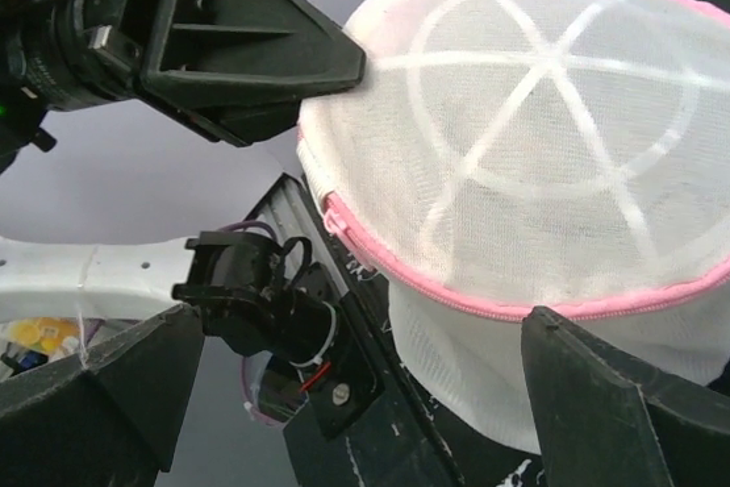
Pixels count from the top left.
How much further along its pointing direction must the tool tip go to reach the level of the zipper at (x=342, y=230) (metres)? Close to 0.038 metres.
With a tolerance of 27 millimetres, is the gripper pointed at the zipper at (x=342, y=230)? Yes.
